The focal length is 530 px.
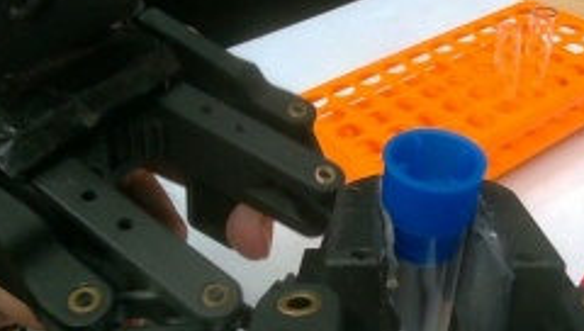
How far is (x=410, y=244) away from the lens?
0.08m

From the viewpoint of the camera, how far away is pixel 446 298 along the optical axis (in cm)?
8.7

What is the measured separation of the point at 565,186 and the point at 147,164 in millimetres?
284

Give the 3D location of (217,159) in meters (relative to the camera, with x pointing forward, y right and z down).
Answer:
(0.131, -0.017, -0.001)

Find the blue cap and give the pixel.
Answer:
(434,188)

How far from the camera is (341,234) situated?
8.1cm

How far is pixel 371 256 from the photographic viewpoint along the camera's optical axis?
0.07m

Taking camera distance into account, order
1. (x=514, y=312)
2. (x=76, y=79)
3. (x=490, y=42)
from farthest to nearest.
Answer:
(x=490, y=42) > (x=76, y=79) > (x=514, y=312)

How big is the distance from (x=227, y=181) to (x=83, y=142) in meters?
0.03

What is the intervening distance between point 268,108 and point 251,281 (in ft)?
0.64

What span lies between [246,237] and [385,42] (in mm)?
404

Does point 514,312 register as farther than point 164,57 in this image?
No

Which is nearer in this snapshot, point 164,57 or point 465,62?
point 164,57

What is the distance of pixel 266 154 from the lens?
0.408 feet

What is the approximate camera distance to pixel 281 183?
125 mm

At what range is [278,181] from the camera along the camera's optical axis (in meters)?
0.13

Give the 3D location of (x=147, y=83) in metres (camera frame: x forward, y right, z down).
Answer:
(0.127, -0.032, -0.018)

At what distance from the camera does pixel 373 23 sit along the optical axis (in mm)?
551
